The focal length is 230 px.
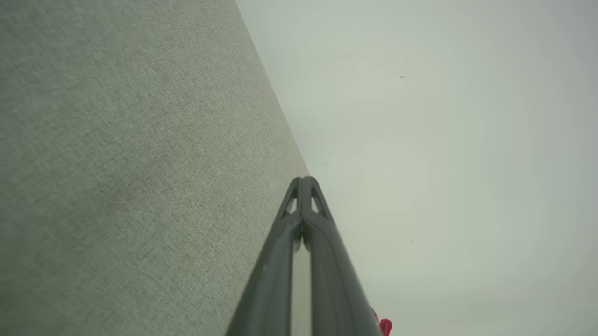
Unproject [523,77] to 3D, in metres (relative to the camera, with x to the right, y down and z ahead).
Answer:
(0.442, -0.199, 0.421)

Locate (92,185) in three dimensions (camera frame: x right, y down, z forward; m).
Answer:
(-0.120, 0.004, 0.126)

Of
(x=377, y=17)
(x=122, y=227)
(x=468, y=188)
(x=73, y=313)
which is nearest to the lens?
(x=73, y=313)

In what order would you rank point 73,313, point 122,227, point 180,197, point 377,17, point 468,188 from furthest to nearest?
point 468,188 > point 377,17 > point 180,197 > point 122,227 > point 73,313

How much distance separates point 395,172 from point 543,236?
45.7cm

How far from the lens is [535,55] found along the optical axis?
0.397 m

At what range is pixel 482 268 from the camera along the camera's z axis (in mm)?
684

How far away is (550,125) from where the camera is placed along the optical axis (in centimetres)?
45.6

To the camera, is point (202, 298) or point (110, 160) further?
point (202, 298)

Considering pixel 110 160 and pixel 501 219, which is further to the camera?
pixel 501 219

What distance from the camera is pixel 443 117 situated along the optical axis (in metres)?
0.519

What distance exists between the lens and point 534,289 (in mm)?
628

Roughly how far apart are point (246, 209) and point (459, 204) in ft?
1.991

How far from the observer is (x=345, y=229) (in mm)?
743

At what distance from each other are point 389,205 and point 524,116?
0.362 m

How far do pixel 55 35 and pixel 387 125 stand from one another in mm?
582

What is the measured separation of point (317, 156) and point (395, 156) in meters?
0.209

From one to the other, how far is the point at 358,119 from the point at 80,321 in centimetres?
57.7

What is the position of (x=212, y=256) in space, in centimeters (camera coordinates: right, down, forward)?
(-7.7, 6.9, 19.7)

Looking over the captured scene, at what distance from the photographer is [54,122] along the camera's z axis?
0.371ft

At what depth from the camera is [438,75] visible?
19.15 inches

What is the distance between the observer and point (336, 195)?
69.4 cm
